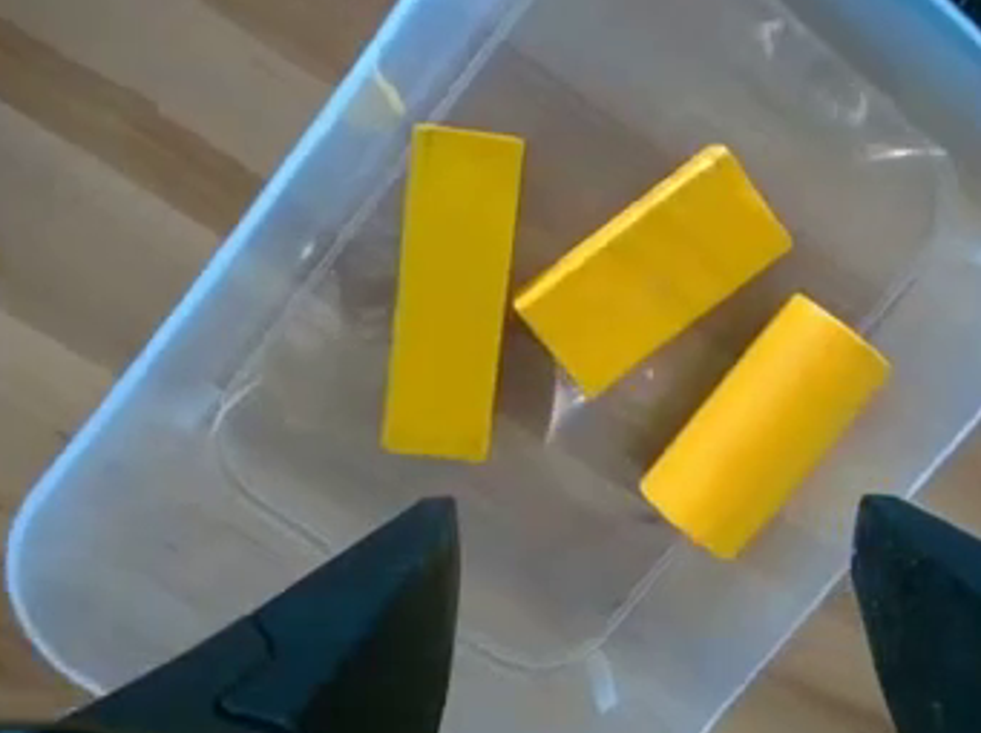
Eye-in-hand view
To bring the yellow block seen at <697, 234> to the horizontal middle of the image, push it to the left.
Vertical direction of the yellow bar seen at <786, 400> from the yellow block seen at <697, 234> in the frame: down
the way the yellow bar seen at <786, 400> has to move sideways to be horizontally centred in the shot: left.
